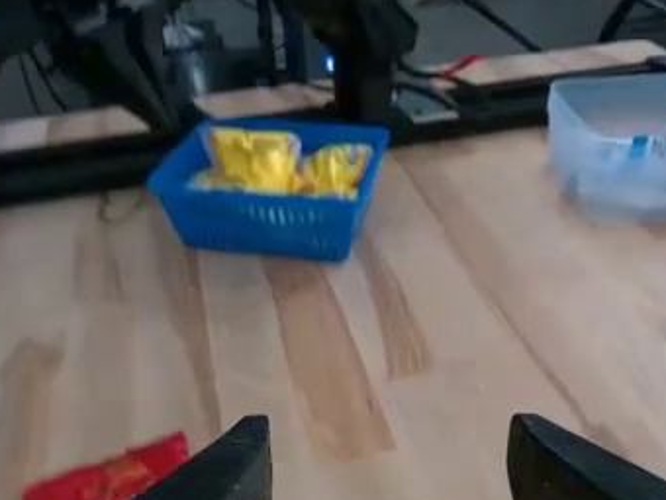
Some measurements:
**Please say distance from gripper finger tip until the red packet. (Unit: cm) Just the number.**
24

